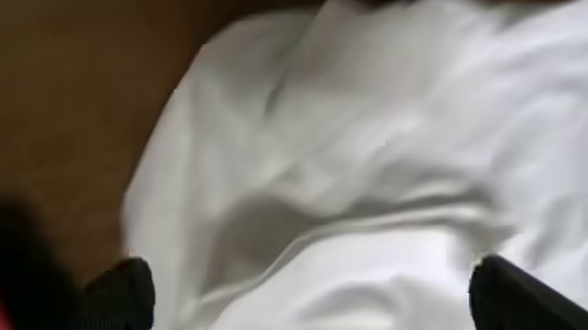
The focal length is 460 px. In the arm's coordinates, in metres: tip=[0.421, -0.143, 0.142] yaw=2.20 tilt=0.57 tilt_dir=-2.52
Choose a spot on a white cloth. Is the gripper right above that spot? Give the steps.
White cloth: pixel (400, 138)
Going straight down, the gripper lands at: (308, 213)
Error right in the picture ≈ 0.048 m
Error up in the picture ≈ 0.040 m
Picture right, in the arm's axes = (cos(yaw), sin(yaw)) = (cos(2.20), sin(2.20)) = (-0.589, 0.808)
Picture up, in the arm's axes = (-sin(yaw), cos(yaw)) = (-0.808, -0.589)
Move = error right * picture right + error up * picture up = 0.048 * (-0.589, 0.808) + 0.040 * (-0.808, -0.589) = (-0.061, 0.015) m
Target = tip + move = (0.421, -0.143) + (-0.061, 0.015) = (0.360, -0.128) m
Distance to move = sqrt((-0.061)^2 + 0.015^2) = 0.063 m
Lined up (within 0.02 m)? 0.063 >= 0.02, so no
